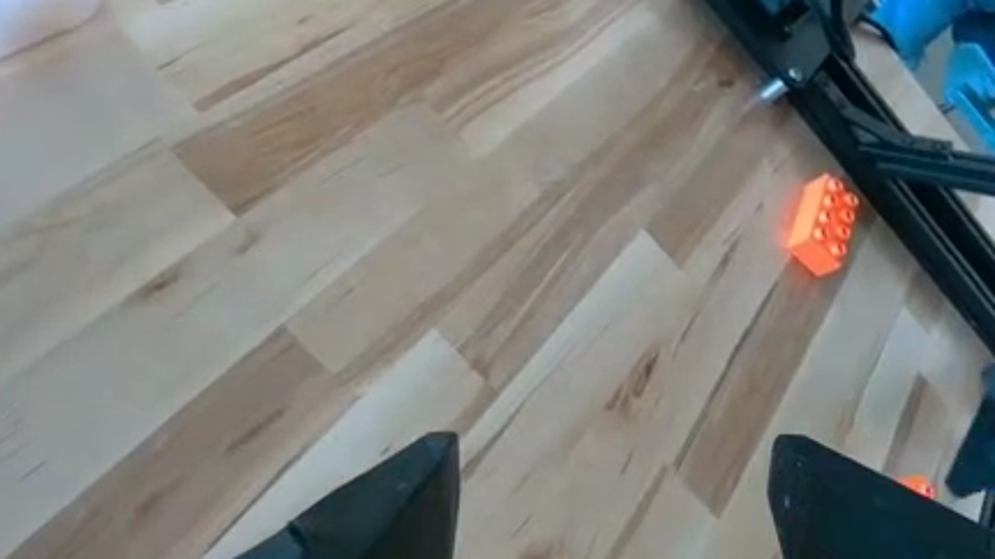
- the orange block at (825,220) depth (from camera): 48.4 centimetres
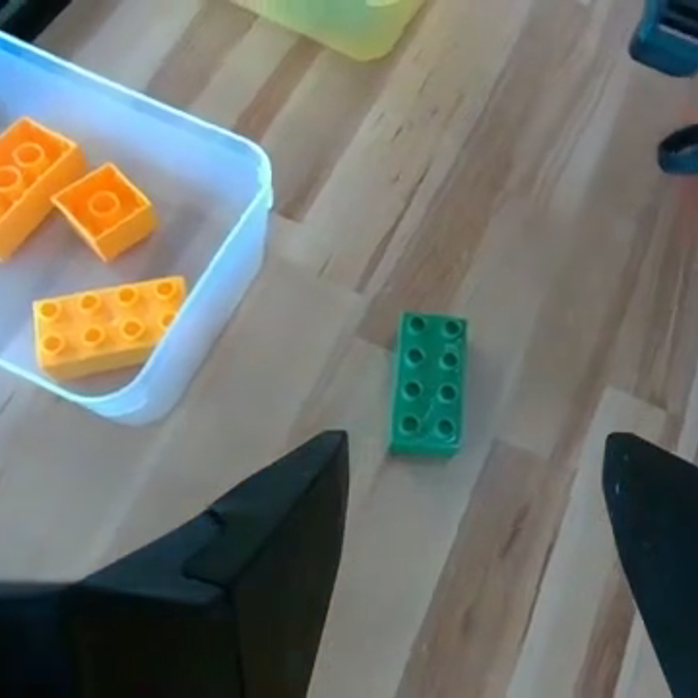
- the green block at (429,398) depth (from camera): 28.3 centimetres
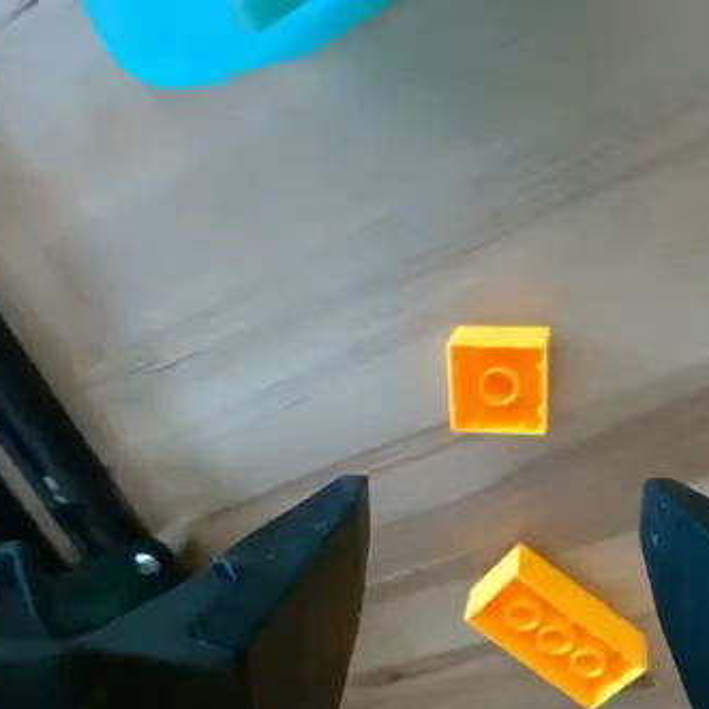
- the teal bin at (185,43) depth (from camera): 17.1 centimetres
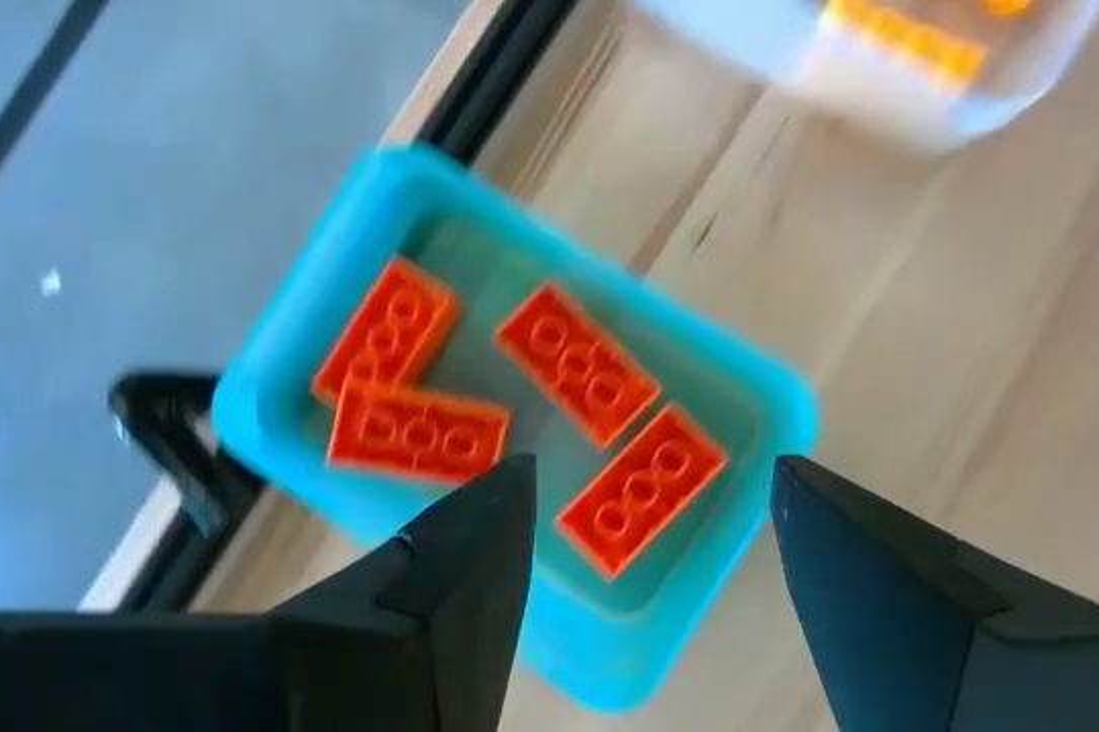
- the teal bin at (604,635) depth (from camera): 27.5 centimetres
